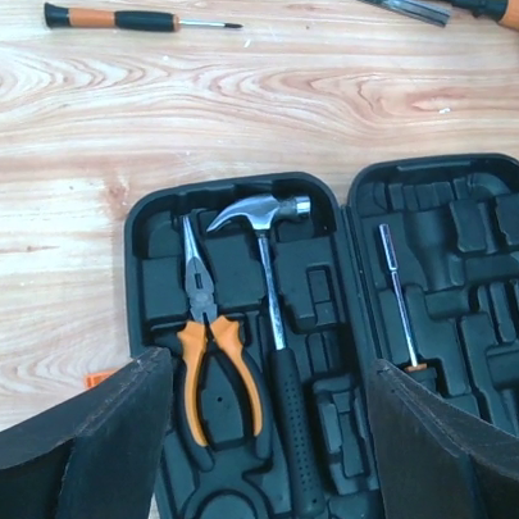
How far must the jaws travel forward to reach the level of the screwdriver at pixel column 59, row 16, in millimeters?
302
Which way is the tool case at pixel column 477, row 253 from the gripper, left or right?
right
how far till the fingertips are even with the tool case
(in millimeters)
181
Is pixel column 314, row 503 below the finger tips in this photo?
yes
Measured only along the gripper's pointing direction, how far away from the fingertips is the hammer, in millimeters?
183
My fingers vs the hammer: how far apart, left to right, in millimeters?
left by 10
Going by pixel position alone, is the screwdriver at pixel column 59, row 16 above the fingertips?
yes
